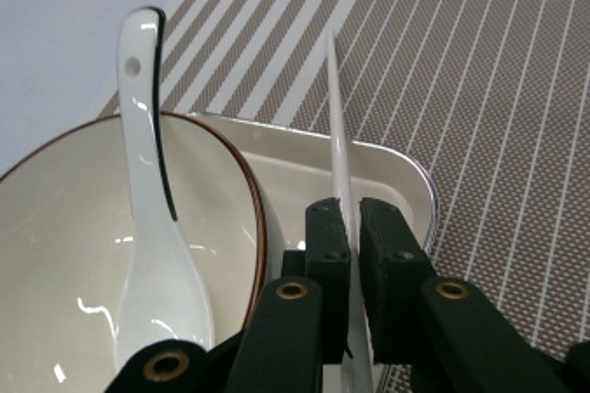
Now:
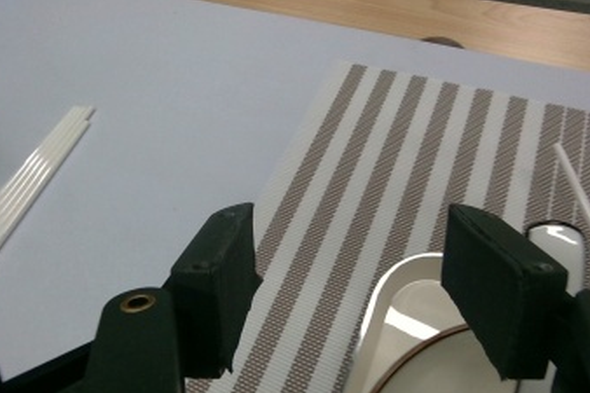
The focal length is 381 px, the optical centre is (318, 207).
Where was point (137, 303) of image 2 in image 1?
on the gripper
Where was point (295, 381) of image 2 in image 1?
hidden
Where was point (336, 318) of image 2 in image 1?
hidden
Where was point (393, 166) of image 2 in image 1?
[210, 55]
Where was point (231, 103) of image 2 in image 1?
[96, 26]
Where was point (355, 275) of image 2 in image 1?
hidden
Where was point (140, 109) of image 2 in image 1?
[28, 43]
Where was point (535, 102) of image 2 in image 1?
out of view
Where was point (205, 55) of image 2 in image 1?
out of view
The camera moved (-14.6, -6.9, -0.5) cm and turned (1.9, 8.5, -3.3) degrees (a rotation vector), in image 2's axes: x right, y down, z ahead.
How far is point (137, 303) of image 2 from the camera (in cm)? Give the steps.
Same point in image 1: it moves with the camera, so can't triangulate
Estimated depth ≈ 6.7 cm
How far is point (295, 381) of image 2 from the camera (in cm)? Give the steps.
Same point in image 1: hidden, so can't triangulate
Estimated depth ≈ 18.4 cm
